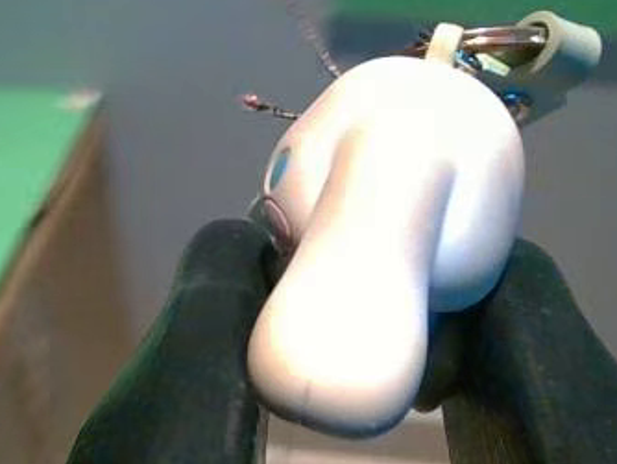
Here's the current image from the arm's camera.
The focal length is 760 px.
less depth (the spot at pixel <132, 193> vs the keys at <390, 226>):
keys at <390, 226>
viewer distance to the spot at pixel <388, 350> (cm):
6.6
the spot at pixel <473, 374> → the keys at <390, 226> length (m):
0.022
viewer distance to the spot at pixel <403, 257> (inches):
2.7
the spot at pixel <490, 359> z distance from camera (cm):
7.8
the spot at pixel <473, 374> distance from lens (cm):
8.2
